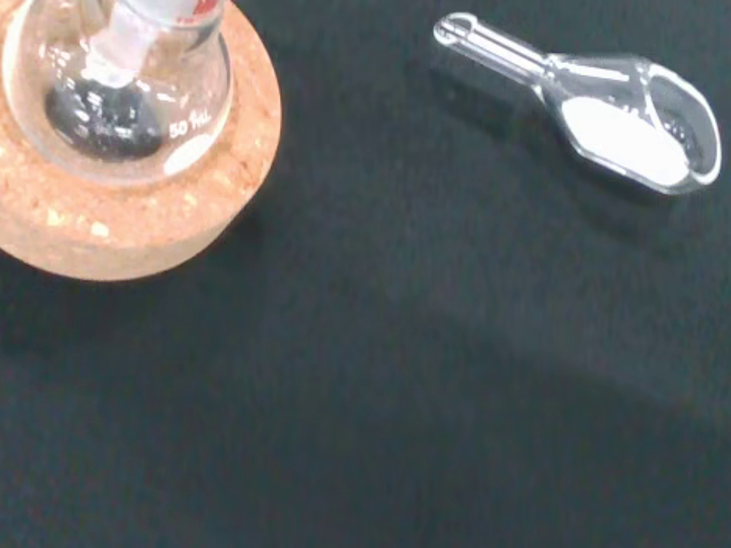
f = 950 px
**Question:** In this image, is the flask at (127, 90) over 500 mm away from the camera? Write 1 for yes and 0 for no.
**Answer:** 0

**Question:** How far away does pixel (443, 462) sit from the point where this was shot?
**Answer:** about 26.1 cm

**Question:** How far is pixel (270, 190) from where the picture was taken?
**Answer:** about 26.3 cm

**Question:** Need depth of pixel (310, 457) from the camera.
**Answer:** about 24.6 cm

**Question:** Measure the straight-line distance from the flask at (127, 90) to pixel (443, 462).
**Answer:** about 12.9 cm

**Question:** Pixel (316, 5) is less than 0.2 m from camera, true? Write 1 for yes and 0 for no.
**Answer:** 0

